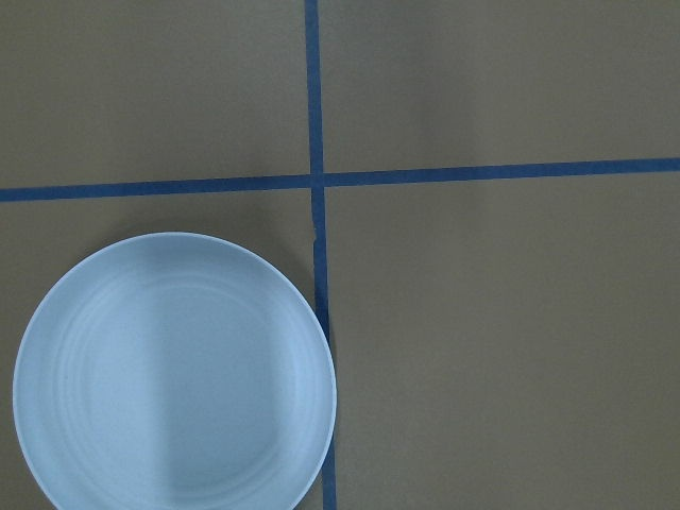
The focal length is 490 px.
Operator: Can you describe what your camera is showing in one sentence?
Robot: A pale, round plate rests on a brownish surface marked with crossing lines of blue tape.
Operator: how far away is the blue plate at 171,372 from the camera in this shot
Robot: 14.5in.
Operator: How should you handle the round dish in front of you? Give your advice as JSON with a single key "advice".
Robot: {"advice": "Grip it gently by the rim and keep it level while lifting, so it does not slip or tip."}
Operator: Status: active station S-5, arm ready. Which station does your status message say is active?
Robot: The active station is S-5.
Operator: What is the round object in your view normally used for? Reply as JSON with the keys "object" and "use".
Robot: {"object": "plate", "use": "holding or serving food"}
